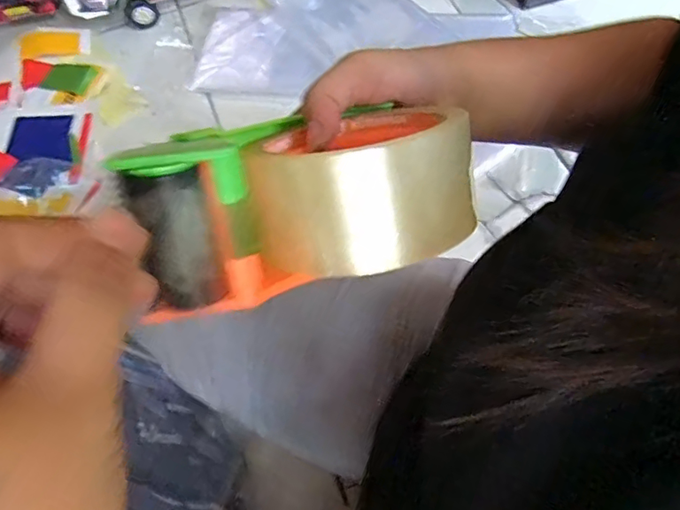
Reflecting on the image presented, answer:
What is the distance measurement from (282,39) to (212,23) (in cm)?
11.8

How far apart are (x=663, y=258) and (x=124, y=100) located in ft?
2.365

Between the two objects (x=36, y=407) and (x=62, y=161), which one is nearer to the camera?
(x=36, y=407)

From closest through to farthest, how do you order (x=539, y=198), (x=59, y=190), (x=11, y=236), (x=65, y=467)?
(x=65, y=467)
(x=11, y=236)
(x=539, y=198)
(x=59, y=190)

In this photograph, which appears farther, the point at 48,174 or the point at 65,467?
the point at 48,174

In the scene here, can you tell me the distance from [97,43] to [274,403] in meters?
0.675

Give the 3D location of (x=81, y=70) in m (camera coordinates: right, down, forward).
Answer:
(-0.396, -0.288, 0.849)

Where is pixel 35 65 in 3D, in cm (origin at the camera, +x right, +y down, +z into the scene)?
(-46.2, -29.2, 84.3)

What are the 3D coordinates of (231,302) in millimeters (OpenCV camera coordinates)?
(-38, 16, 197)

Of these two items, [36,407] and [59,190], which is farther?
[59,190]

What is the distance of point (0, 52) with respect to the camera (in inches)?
34.31

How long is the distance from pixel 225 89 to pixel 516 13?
0.444 metres

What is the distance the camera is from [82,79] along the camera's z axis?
33.22 inches

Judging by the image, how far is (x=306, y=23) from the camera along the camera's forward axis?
800 millimetres

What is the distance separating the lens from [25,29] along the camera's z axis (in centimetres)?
86.5

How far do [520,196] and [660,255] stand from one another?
1.189 feet

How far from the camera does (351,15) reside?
79.9 cm

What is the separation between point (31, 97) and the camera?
813mm

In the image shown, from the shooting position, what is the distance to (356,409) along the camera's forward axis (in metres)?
0.442

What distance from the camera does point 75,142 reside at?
777 millimetres

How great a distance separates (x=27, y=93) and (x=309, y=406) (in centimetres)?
67.8

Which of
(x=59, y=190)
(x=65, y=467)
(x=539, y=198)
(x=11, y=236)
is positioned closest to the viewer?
(x=65, y=467)

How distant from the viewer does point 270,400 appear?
0.458 metres
